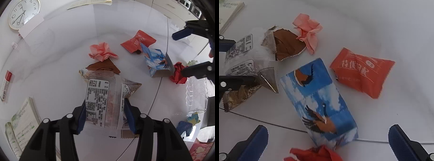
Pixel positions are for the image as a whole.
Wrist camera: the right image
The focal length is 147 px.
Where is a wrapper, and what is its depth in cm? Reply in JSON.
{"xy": [245, 61], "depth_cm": 16.0}
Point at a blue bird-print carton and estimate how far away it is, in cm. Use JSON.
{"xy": [321, 100], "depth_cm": 15.0}
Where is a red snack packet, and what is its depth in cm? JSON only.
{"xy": [361, 71], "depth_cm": 16.3}
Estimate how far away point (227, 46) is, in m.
0.17
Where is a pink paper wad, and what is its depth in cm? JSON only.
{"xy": [308, 29], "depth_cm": 19.4}
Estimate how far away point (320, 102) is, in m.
0.15
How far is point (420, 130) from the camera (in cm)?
16.0
